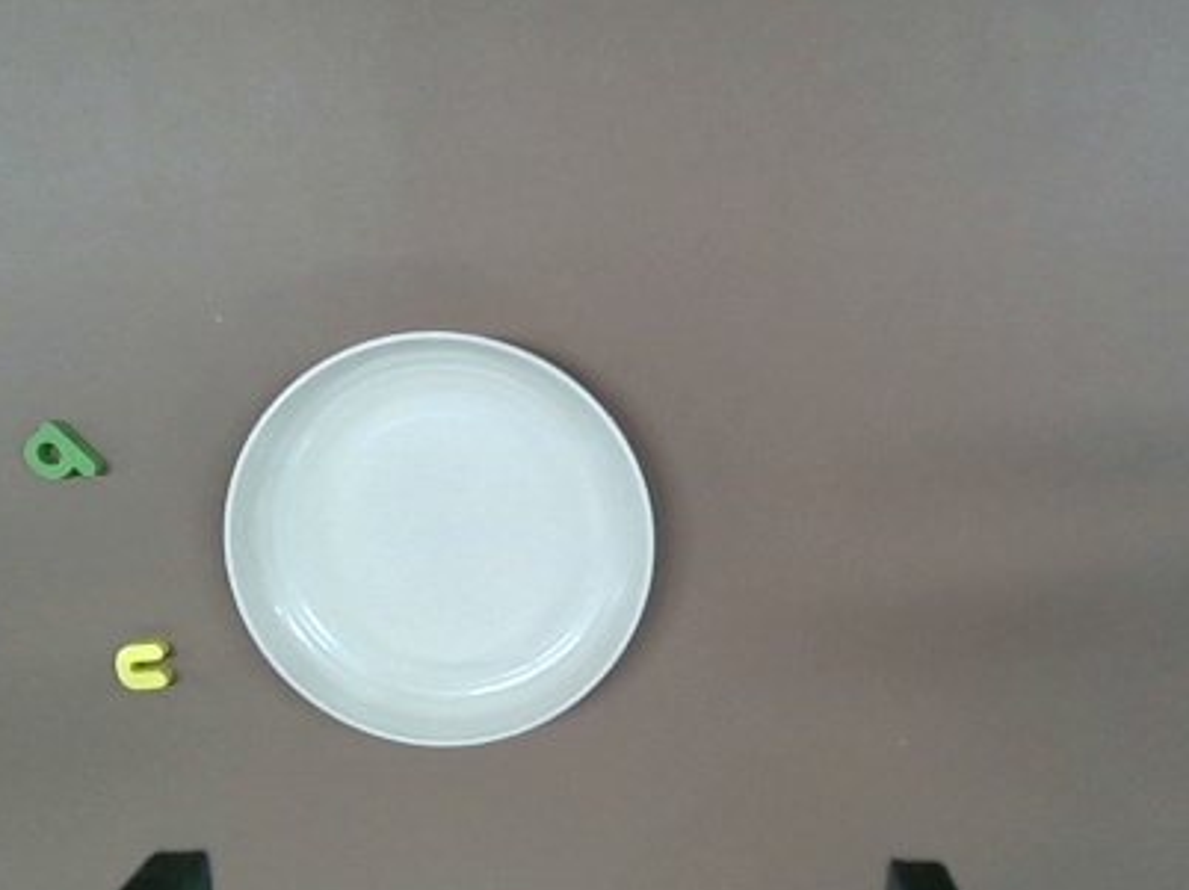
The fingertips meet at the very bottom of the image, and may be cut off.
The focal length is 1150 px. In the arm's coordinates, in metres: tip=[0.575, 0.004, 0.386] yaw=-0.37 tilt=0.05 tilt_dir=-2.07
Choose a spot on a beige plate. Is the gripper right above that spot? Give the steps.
Beige plate: at (439, 536)
Spot straight below the gripper: (608, 463)
Error right in the picture ~ -0.082 m
Error up in the picture ~ -0.036 m
Picture right, in the arm's axes = (cos(yaw), sin(yaw)) = (cos(-0.37), sin(-0.37)) = (0.932, -0.362)
Picture up, in the arm's axes = (-sin(yaw), cos(yaw)) = (0.362, 0.932)
Move = error right * picture right + error up * picture up = -0.082 * (0.932, -0.362) + (-0.036) * (0.362, 0.932) = (-0.089, -0.004) m
Target = tip + move = (0.575, 0.004) + (-0.089, -0.004) = (0.486, 0.000) m
Length of the move = sqrt((-0.089)**2 + (-0.004)**2) = 0.089 m
Lined up (within 0.02 m)? 0.089 >= 0.02, so no
